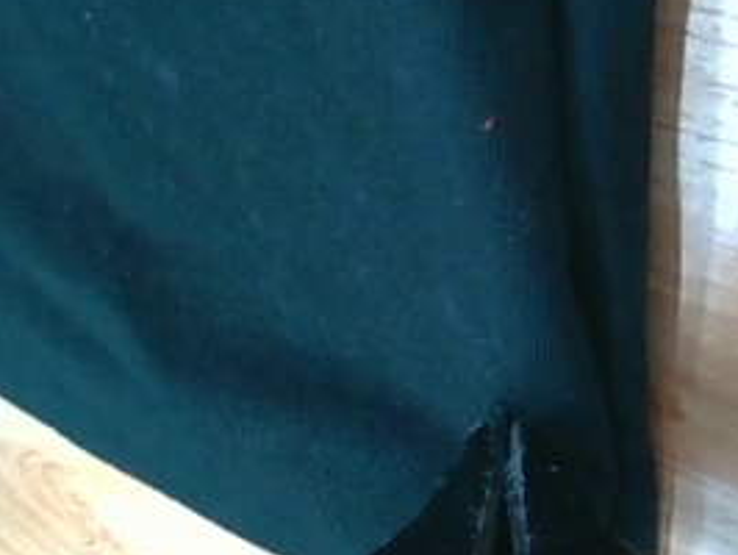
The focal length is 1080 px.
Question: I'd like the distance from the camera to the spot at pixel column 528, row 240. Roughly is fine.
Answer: ~0.13 m

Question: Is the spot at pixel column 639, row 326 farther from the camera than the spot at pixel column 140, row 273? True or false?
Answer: false

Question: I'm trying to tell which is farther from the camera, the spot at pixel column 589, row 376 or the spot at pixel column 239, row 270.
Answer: the spot at pixel column 239, row 270

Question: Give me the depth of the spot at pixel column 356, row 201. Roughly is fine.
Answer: ~0.15 m

